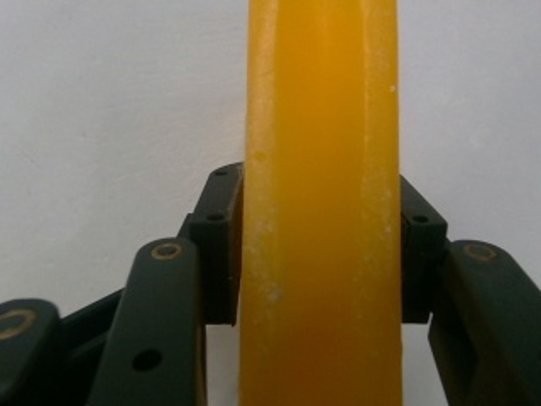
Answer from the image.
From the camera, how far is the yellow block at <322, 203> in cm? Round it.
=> 7 cm
